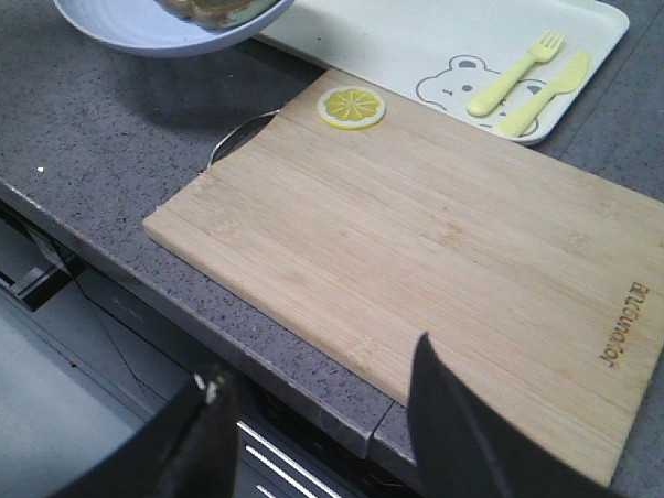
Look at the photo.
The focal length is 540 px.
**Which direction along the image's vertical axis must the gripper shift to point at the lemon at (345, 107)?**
Up.

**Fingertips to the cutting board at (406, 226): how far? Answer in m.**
0.282 meters.

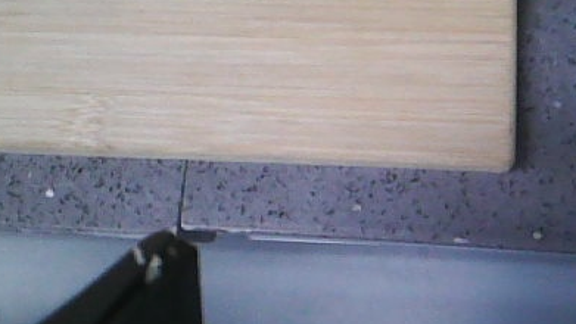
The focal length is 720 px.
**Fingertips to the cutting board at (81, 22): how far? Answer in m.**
0.185 meters.

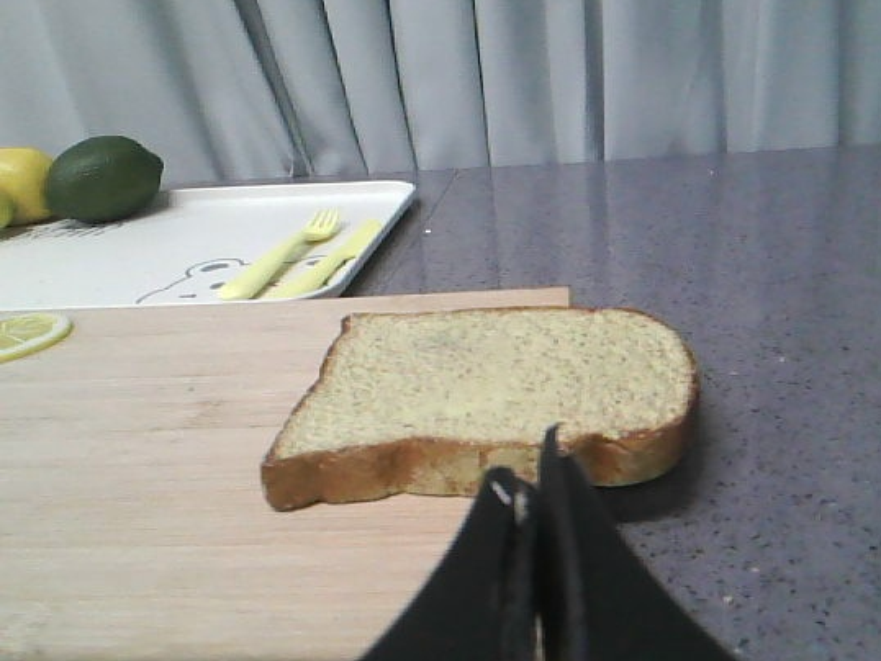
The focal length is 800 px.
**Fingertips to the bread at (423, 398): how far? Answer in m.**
0.171 meters.

